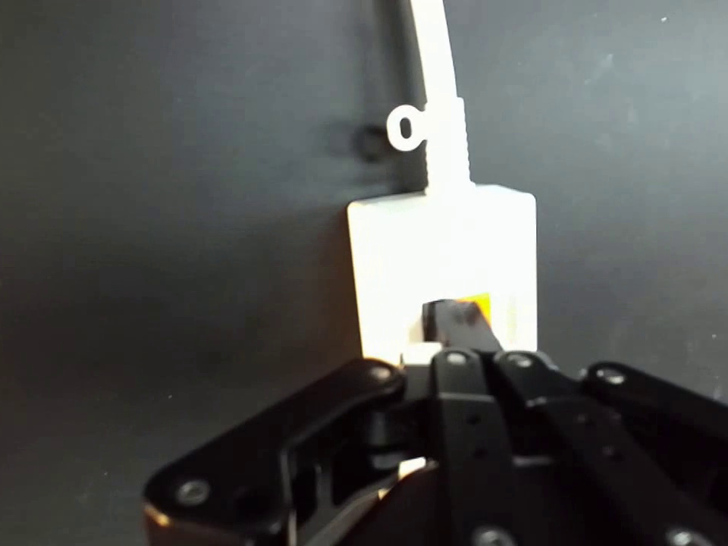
1. In this picture, how far from the camera is the point at (530, 26)? Measure in m. Reply in plain English.
The point at (530, 26) sits 0.199 m from the camera.
2. Which is nearer in depth, the point at (527, 415) or the point at (697, 158)? Reply in plain English.
The nearer to the camera, of the point at (527, 415) and the point at (697, 158), is the point at (527, 415).
3. Not the pixel distance, the real one: how far is the point at (2, 303) from the point at (527, 415)? Measure in m. Reply in plain English.
The actual distance between the point at (2, 303) and the point at (527, 415) is close to 0.153 m.
4. Determine whether the point at (2, 303) is located at a distance greater than 0.083 m from the camera.
Yep.
